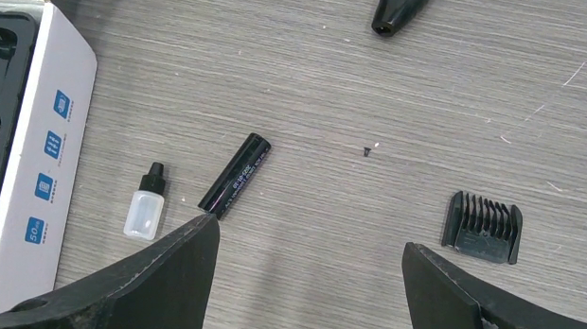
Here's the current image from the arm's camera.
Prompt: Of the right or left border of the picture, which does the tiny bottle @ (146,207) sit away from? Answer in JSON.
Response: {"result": "right"}

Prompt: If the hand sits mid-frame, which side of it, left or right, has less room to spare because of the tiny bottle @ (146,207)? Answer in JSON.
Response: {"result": "left"}

